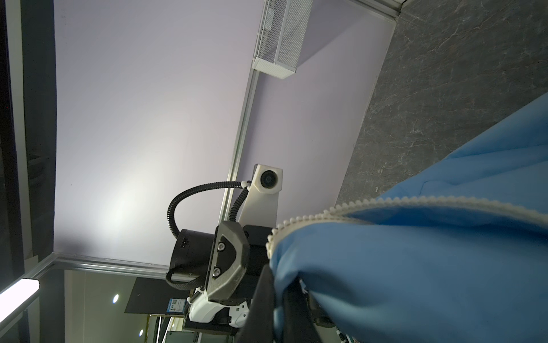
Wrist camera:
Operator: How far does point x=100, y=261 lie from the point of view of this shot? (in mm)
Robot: 682 millimetres
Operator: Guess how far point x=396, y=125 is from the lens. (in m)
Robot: 0.49 metres
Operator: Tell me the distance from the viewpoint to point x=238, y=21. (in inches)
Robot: 22 inches
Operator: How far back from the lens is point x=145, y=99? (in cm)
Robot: 59 centimetres
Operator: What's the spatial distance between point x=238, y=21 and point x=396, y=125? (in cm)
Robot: 52 centimetres
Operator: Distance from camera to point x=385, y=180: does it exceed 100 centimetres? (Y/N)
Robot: N
